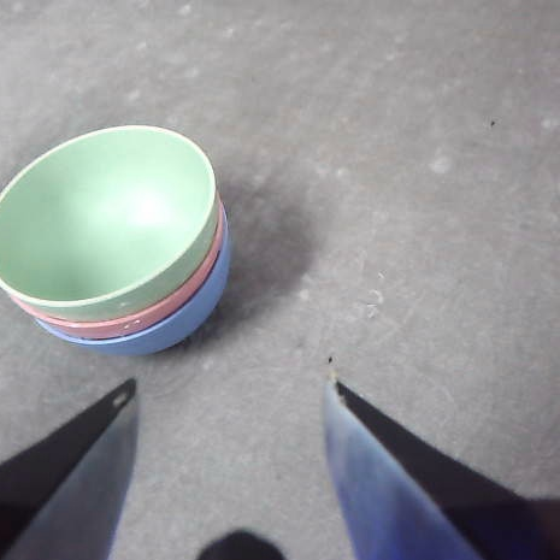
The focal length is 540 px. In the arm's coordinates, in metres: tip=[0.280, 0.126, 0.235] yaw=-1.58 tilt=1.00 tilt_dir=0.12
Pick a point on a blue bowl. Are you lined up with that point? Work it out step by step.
Blue bowl: pixel (183, 322)
Where the gripper would land if it went straight down: (305, 553)
Error right in the image ~ -0.063 m
Error up in the image ~ 0.125 m
Image right, in the arm's axes = (cos(yaw), sin(yaw)) = (cos(-1.58), sin(-1.58)) = (-0.009, -1.000)
Image up, in the arm's axes = (-sin(yaw), cos(yaw)) = (1.000, -0.009)
Move = error right * image right + error up * image up = -0.063 * (-0.009, -1.000) + 0.125 * (1.000, -0.009) = (0.126, 0.062) m
Target = tip + move = (0.280, 0.126) + (0.126, 0.062) = (0.406, 0.188) m
Length of the move = sqrt(0.126**2 + 0.062**2) = 0.140 m
Lined up (within 0.02 m)? 0.140 >= 0.02, so no
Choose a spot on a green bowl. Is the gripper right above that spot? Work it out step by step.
Green bowl: pixel (100, 228)
Where the gripper would land if it went straight down: (305, 553)
Error right in the image ~ -0.137 m
Error up in the image ~ 0.225 m
Image right, in the arm's axes = (cos(yaw), sin(yaw)) = (cos(-1.58), sin(-1.58)) = (-0.009, -1.000)
Image up, in the arm's axes = (-sin(yaw), cos(yaw)) = (1.000, -0.009)
Move = error right * image right + error up * image up = -0.137 * (-0.009, -1.000) + 0.225 * (1.000, -0.009) = (0.226, 0.135) m
Target = tip + move = (0.280, 0.126) + (0.226, 0.135) = (0.506, 0.261) m
Length of the move = sqrt(0.226**2 + 0.135**2) = 0.263 m
Lined up (within 0.02 m)? 0.263 >= 0.02, so no
